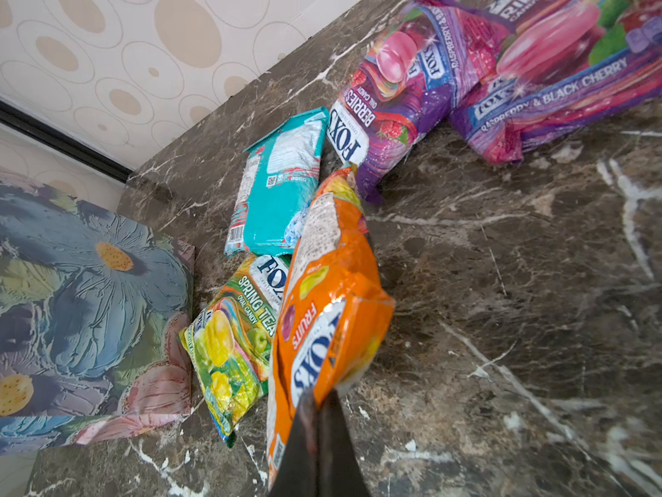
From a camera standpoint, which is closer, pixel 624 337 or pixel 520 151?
pixel 624 337

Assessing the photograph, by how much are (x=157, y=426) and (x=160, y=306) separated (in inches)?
5.32

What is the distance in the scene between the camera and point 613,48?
0.161 metres

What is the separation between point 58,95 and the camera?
0.540 metres

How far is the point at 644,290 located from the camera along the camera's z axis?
0.150m

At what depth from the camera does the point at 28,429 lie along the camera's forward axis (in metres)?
0.241

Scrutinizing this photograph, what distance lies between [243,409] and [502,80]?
0.994 feet

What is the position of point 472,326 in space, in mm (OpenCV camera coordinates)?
(91, 47, 185)

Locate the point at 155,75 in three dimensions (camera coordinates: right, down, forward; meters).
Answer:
(-0.335, -0.308, 0.513)

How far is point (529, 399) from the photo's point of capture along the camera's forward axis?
0.160m

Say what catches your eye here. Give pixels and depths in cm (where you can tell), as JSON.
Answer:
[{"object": "green-yellow packet", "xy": [232, 336], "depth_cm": 25.0}, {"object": "teal packet", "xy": [279, 184], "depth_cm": 28.5}, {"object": "purple packets", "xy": [395, 98], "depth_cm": 22.3}, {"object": "orange packet", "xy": [326, 310]}]

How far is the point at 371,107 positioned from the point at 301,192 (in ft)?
0.313

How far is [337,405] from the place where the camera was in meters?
0.085

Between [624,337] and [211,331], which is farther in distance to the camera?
[211,331]

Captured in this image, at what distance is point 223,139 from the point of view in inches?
18.41

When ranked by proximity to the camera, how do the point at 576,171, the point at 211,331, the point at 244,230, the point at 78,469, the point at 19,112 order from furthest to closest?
the point at 19,112 > the point at 78,469 > the point at 244,230 > the point at 211,331 > the point at 576,171

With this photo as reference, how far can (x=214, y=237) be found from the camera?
1.265 feet

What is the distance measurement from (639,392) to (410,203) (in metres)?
0.162
